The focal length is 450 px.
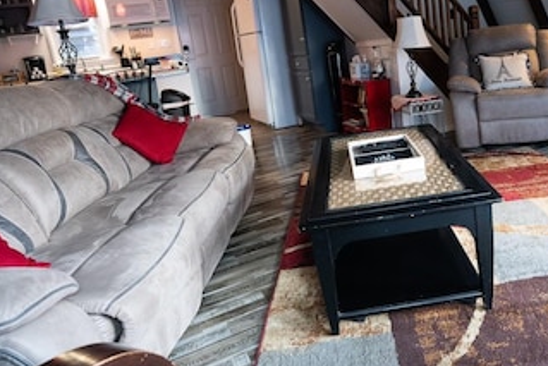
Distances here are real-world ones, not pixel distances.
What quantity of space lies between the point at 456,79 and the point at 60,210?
279 cm

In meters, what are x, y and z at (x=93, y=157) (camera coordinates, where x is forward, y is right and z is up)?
(2.60, -0.88, 0.16)

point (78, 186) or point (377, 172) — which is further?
point (78, 186)

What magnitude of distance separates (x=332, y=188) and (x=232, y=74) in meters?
6.07

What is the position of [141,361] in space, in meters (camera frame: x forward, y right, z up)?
(1.00, -0.23, -0.33)

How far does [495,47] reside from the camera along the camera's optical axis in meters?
3.65

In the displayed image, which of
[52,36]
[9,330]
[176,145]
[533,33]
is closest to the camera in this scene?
[9,330]

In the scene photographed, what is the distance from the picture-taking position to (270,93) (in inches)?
225

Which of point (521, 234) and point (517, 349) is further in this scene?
point (521, 234)

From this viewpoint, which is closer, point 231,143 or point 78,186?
point 78,186

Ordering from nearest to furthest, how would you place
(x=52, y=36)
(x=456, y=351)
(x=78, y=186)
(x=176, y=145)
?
(x=456, y=351) → (x=78, y=186) → (x=176, y=145) → (x=52, y=36)

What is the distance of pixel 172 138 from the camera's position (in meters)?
3.02

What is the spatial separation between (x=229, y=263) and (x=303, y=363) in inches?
36.5

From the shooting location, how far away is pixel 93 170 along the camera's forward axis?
8.33 feet

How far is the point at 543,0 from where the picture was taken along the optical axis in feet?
13.7

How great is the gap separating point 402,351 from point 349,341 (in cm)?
21

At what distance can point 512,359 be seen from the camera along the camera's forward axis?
144 cm

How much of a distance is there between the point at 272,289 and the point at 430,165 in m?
0.92

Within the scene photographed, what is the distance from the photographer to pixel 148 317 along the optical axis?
66.1 inches

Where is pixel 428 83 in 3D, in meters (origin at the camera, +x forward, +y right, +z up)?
(4.15, 1.53, 0.98)

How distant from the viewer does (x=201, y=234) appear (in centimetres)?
214

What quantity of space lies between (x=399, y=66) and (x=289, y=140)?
1.57 meters

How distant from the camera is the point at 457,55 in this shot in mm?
3716
